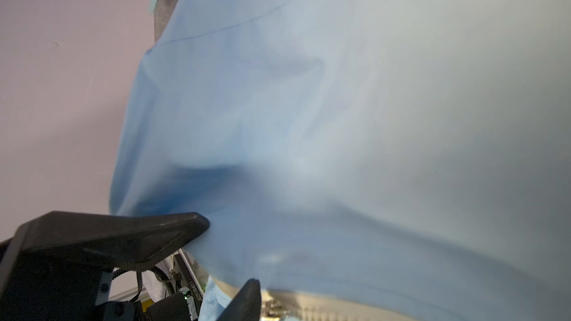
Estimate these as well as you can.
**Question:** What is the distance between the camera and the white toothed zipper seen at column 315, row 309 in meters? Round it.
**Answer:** 0.09 m.

